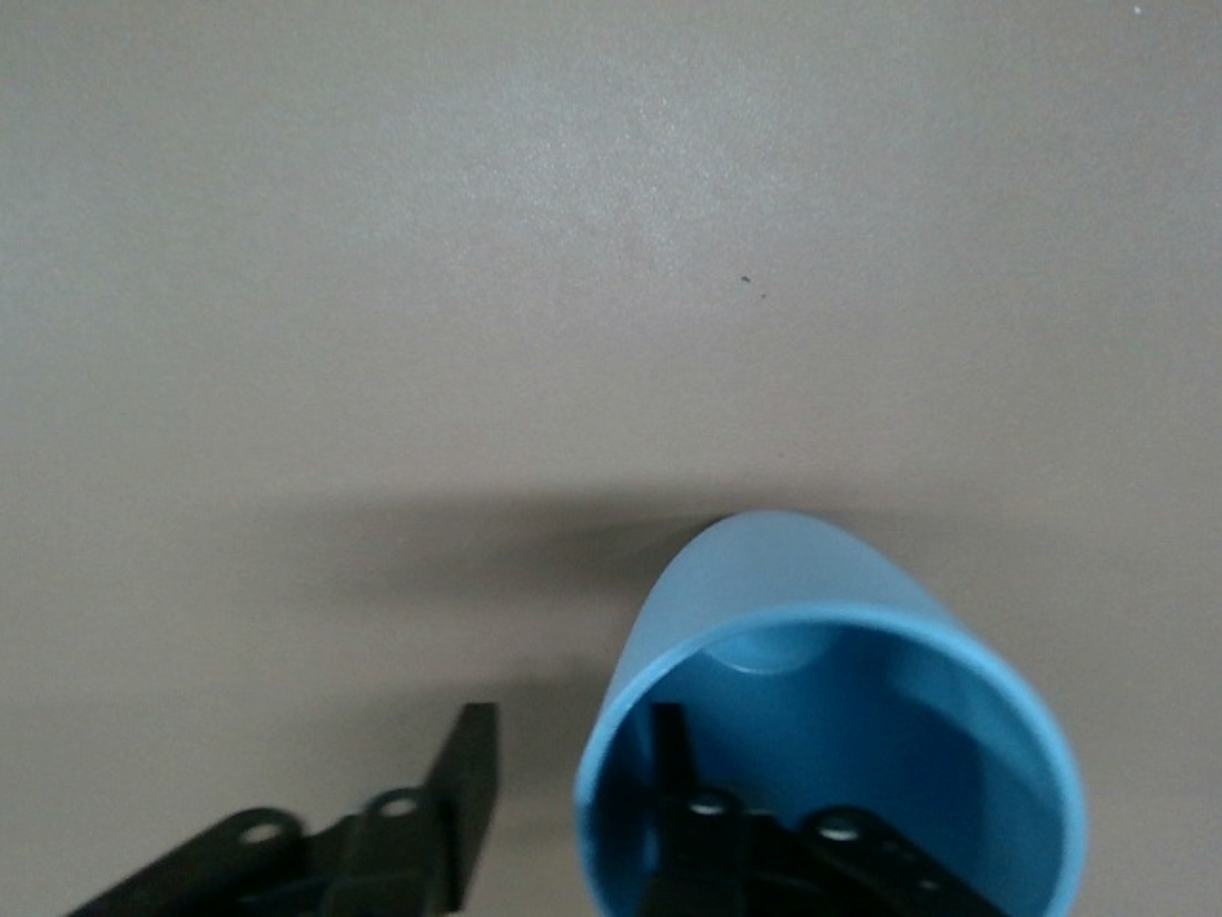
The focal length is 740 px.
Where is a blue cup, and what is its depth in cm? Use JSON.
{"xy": [825, 679], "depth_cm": 20.3}
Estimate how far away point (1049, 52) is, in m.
0.185
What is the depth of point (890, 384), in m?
0.199
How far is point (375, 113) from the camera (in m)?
0.188
